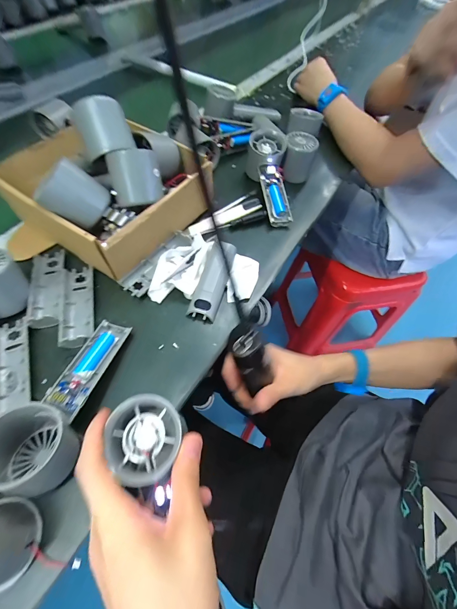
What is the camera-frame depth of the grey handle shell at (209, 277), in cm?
33.1
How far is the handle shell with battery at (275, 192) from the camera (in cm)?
41.7
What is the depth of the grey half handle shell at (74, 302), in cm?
31.0
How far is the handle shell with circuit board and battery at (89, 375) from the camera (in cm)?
26.5
